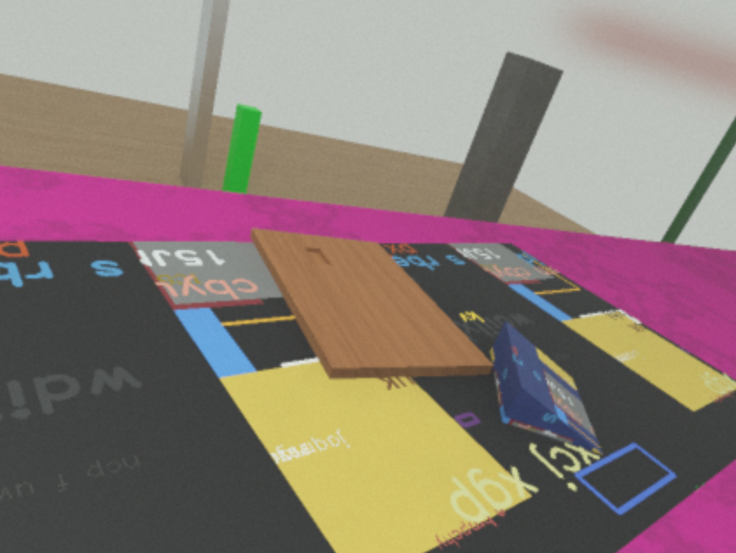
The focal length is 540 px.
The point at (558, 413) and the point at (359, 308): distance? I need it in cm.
16.4 cm
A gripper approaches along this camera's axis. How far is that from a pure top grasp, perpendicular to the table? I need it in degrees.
67 deg
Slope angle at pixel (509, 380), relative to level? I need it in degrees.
89 deg
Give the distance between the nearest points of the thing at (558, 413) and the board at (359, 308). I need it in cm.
0.4 cm
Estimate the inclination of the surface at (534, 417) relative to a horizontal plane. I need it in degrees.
90 deg
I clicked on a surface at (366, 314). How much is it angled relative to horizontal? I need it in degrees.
0 deg
